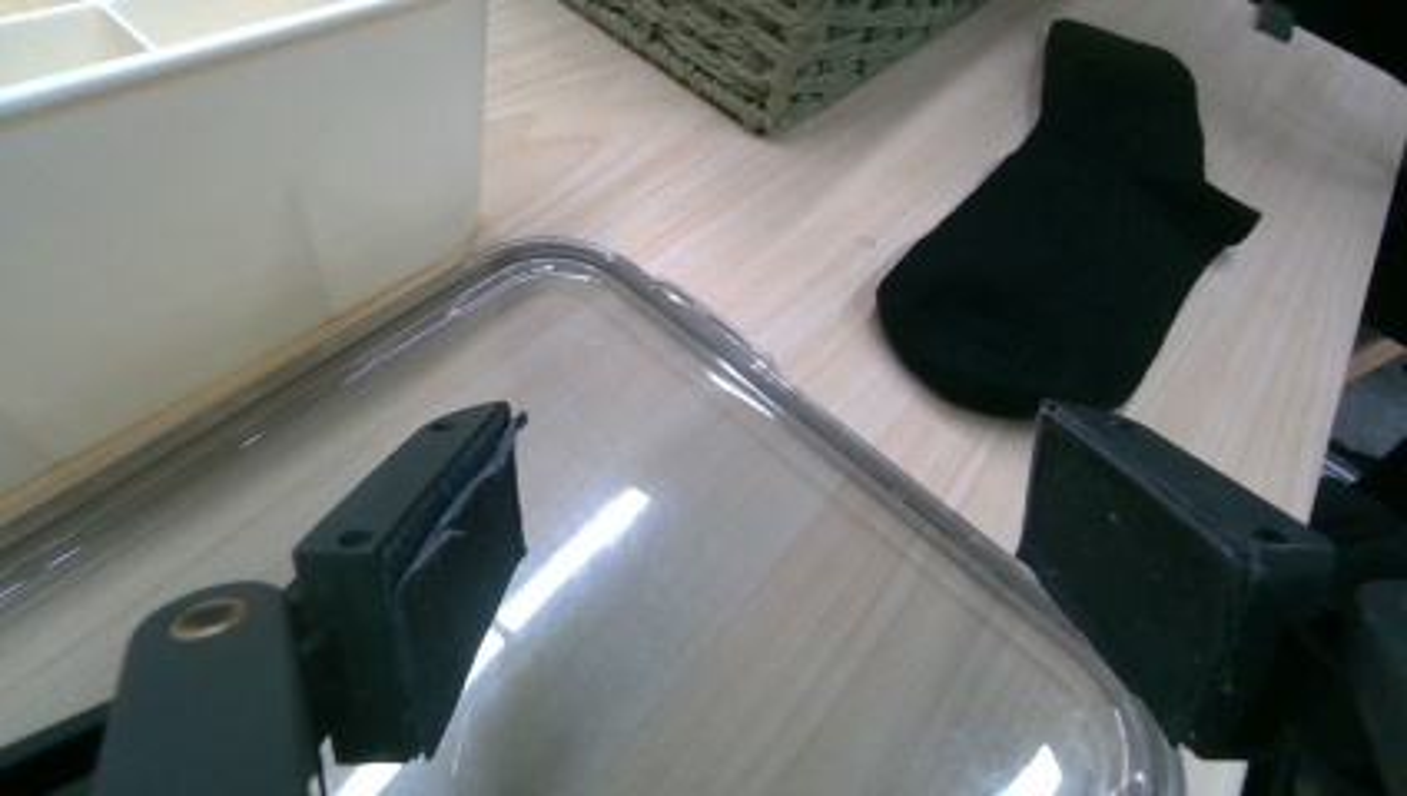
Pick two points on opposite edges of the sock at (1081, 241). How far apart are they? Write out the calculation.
True size ≈ 7.9 cm
Opposite edges: (987, 179), (1180, 307)
Size in the image = sqrt((1180 - 987)^2 + (307 - 179)^2) = 232 px
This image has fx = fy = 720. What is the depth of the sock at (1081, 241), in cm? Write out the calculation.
Depth = focal length * true size / size in the image = 720 * 7.9 / 232 = 24.5 cm
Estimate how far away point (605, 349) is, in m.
0.18
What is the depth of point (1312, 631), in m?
0.06
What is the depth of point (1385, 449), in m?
1.22
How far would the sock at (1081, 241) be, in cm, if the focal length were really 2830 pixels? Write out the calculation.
Depth = focal length * true size / size in the image = 2830 * 7.9 / 232 = 96.4 cm
